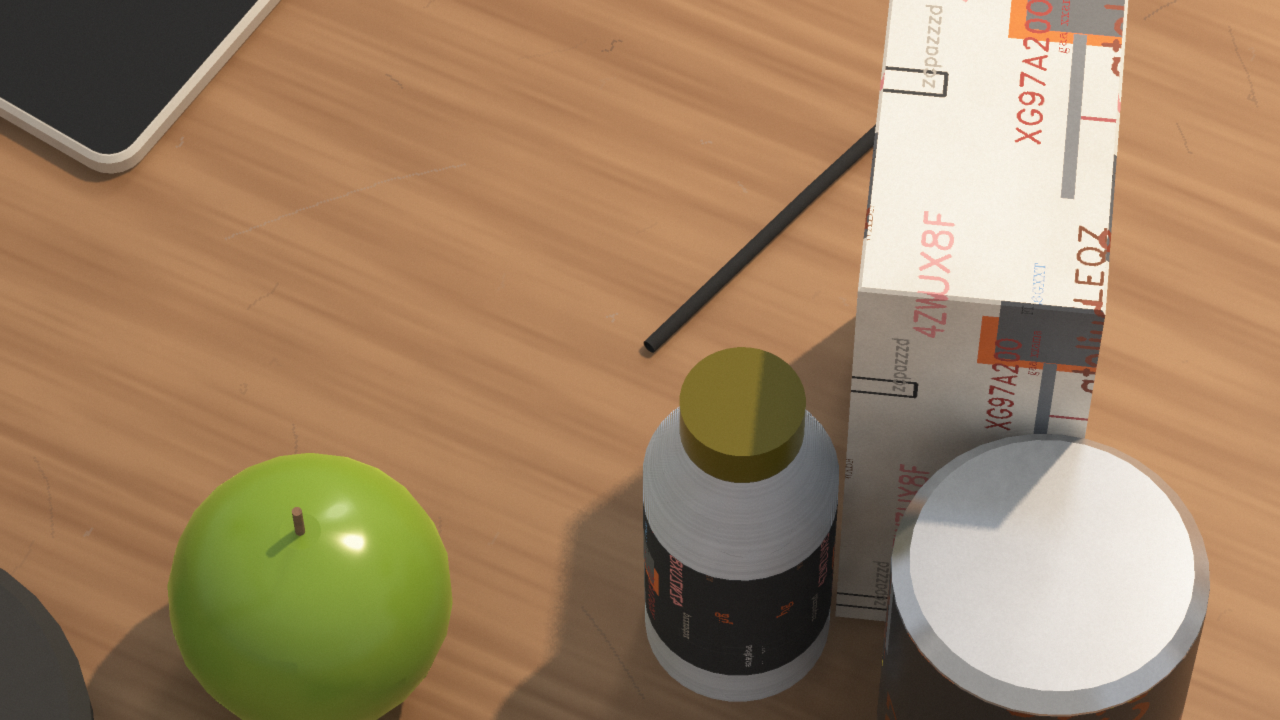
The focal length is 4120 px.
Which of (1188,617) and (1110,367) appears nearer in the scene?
(1188,617)

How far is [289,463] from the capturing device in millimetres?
1028

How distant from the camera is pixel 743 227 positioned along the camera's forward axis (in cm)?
113.3

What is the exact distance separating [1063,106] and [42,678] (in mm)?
299

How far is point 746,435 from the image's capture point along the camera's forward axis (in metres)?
0.970

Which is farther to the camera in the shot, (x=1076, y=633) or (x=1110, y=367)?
(x=1110, y=367)

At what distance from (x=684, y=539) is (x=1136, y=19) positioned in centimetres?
25.9

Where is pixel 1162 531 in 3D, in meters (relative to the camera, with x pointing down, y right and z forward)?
(0.040, 0.122, 0.958)

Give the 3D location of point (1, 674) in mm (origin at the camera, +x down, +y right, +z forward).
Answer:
(80, -162, 1045)

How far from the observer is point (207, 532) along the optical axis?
1019 mm

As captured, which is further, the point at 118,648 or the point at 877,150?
the point at 118,648

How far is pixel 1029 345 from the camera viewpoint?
37.18 inches

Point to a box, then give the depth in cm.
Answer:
(977, 250), 93.8 cm

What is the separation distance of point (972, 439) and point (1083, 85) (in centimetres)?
8.9

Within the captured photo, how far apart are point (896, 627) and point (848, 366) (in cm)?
16.1

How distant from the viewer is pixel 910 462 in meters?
0.997

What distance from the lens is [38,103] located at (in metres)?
1.147

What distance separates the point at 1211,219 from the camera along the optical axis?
113.3cm
